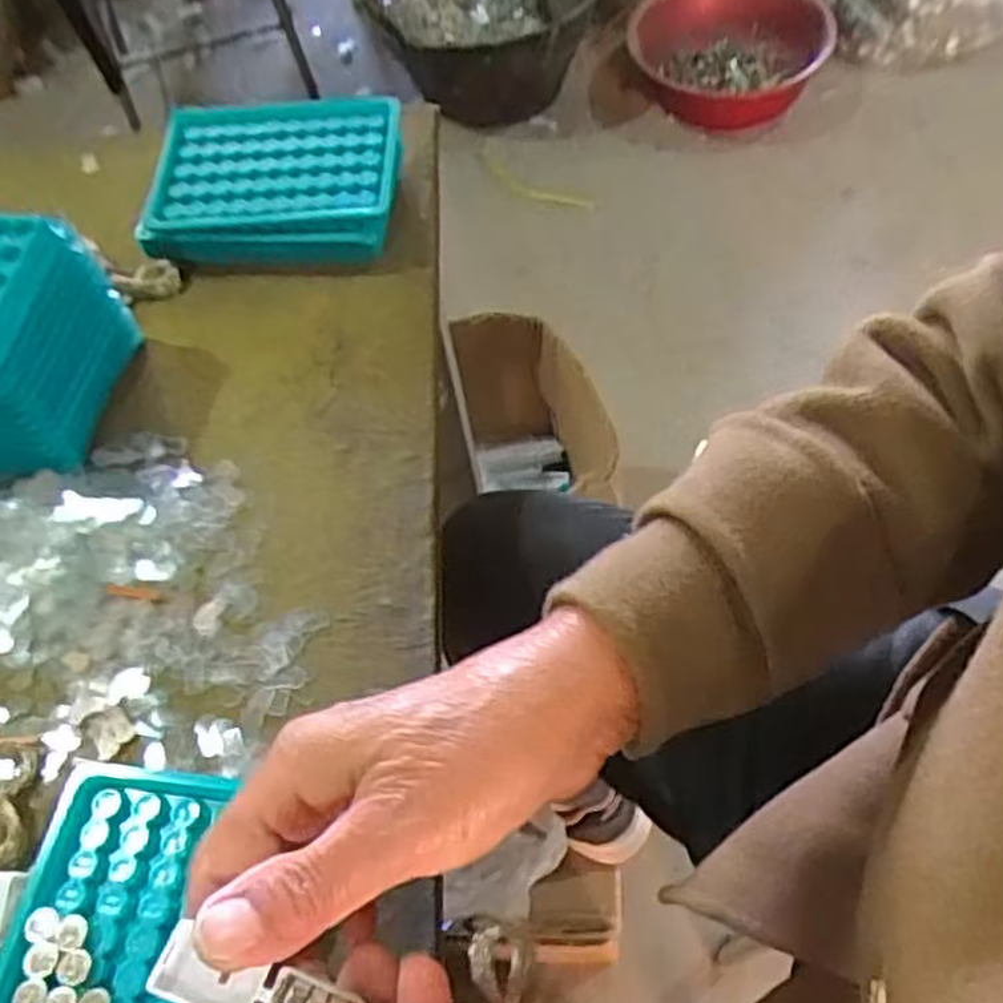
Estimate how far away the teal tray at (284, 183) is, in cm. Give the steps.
Edge pixels: (150, 188), (399, 178)
Real size ≈ 13.5 cm
Apparent size = √((399 − 150)² + (188 − 178)²) = 249 px
Focal length ≈ 910 px
Distance from the camera = focal length × real size ÷ apparent size = 910 × 13.5 ÷ 249 = 49.3 cm
